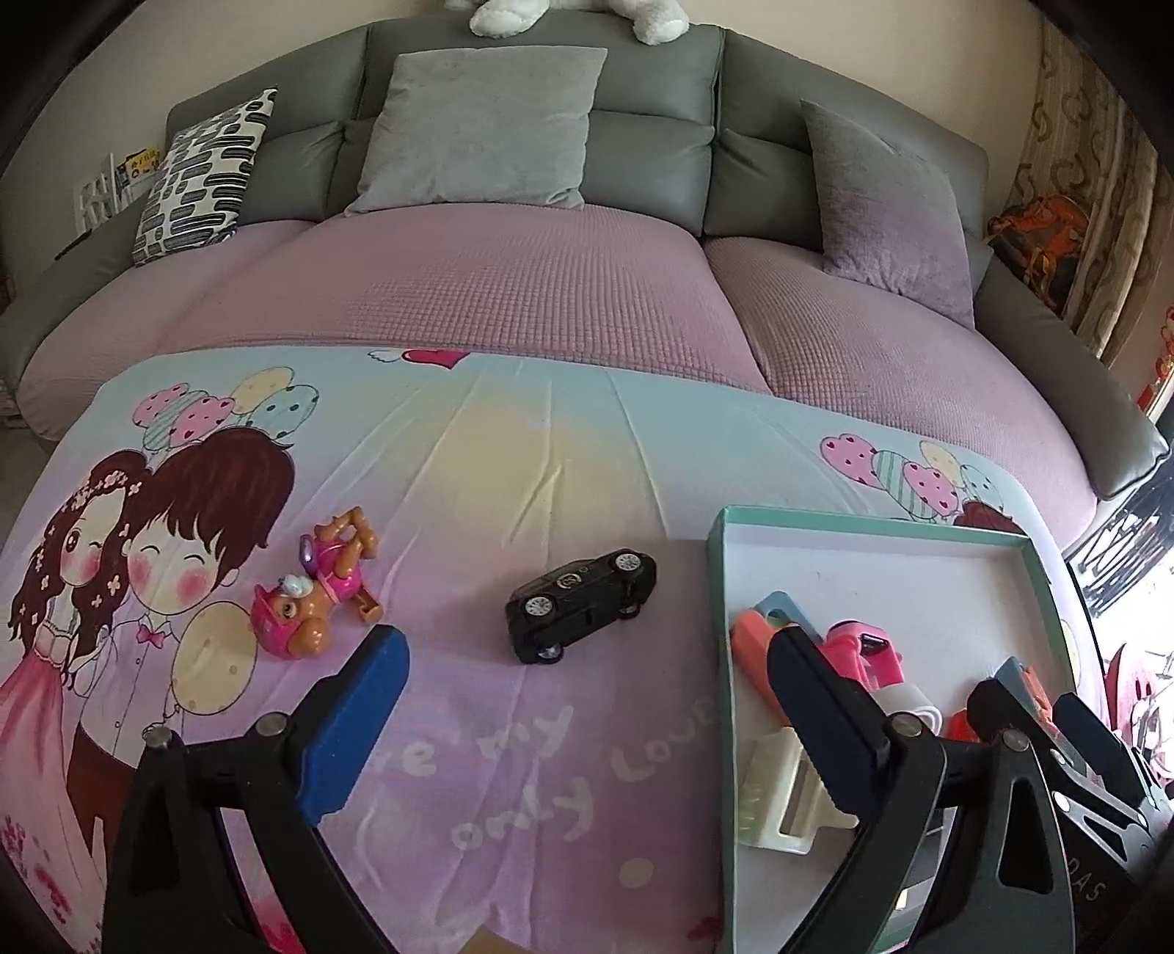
Range to the toy car? Tell me briefly.
Answer: I'd say 0.186 metres.
Please determine how far apart the cartoon blanket at (544, 806) and the toy car at (577, 597) are. Tell me briefly.
Answer: Somewhere around 0.091 metres.
How wide is the toy car from the gripper's point of view? Tell me briefly.
Answer: Best guess: 0.032 metres.
